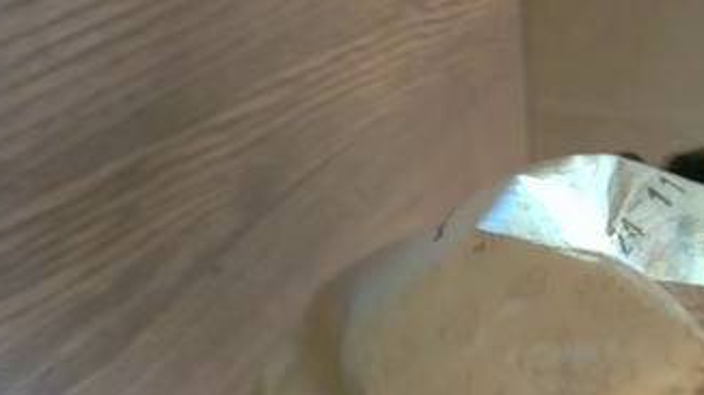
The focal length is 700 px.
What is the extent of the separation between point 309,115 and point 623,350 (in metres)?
0.412

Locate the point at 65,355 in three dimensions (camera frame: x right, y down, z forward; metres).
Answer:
(-0.130, 0.072, 0.335)

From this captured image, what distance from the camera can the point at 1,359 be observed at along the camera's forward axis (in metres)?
0.309

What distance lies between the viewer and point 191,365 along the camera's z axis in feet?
1.330

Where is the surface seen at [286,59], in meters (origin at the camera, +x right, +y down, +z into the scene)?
(-0.040, -0.087, 0.452)

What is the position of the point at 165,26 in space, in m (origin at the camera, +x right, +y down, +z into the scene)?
(-0.093, -0.086, 0.367)

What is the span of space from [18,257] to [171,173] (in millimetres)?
91

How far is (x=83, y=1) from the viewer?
32.5 centimetres

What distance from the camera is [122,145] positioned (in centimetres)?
35.1

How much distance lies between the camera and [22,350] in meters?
0.317

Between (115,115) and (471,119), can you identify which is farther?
(471,119)

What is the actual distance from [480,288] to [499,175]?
28.48 inches

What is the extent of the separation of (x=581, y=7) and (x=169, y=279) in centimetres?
59.1

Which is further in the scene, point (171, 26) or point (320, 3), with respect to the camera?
point (320, 3)

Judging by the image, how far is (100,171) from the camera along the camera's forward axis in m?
0.343

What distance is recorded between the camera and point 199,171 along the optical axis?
39.8cm

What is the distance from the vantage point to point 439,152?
2.157 feet

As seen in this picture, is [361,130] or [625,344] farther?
[361,130]

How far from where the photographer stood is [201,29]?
38.7cm

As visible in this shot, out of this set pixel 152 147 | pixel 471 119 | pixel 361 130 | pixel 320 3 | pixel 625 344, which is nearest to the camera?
pixel 625 344

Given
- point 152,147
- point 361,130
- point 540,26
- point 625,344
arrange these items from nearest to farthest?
1. point 625,344
2. point 152,147
3. point 361,130
4. point 540,26

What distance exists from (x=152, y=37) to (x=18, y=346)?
156mm

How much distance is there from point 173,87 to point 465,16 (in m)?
0.388
